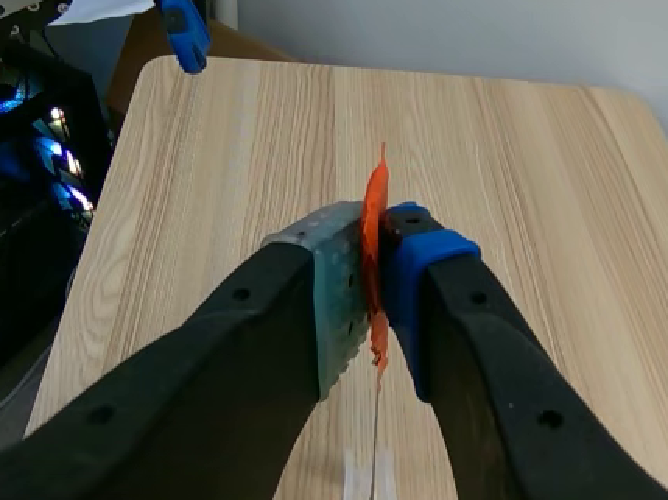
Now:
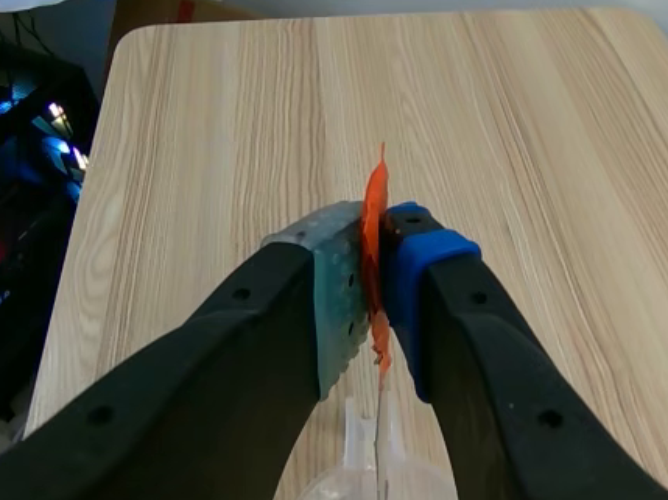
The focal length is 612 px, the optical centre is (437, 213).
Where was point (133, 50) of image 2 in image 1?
[157, 77]
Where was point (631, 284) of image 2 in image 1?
[610, 359]
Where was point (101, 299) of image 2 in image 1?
[107, 322]
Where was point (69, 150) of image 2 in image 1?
[61, 152]
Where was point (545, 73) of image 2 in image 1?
[546, 147]
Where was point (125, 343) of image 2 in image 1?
hidden
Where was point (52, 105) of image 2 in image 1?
[54, 108]
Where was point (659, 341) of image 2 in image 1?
[632, 418]
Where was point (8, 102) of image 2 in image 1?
[12, 101]
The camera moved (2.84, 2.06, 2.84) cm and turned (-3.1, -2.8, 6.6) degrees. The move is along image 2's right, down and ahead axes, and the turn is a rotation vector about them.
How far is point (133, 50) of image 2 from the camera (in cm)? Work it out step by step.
Match in image 1: (157, 77)
Lens distortion: small
With the camera's turn undone = (157, 77) rotated by (3.1, 2.8, -6.6) degrees = (174, 76)
Disparity in x = 174 - 133 = 41 px
Pixels from centre = 174 - 437 = -263 px
Depth = (focal length × move right - pixels from centre × move ahead) / disparity = (612 × 2.84 - (-263) × 2.84) / 41 = (1738.08 - (-746.92)) / 41 = 2485 / 41 = 60.6 cm
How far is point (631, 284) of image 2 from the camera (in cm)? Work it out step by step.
Match in image 1: (610, 359)
Lens distortion: small
With the camera's turn undone = (610, 359) rotated by (3.1, 2.8, -6.6) degrees = (655, 304)
Disparity in x = 655 - 631 = 24 px
Pixels from centre = 655 - 437 = 218 px
Depth = (focal length × move right - pixels from centre × move ahead) / disparity = (612 × 2.84 - 218 × 2.84) / 24 = (1738.08 - 619.12) / 24 = 1118.96 / 24 = 46.6 cm
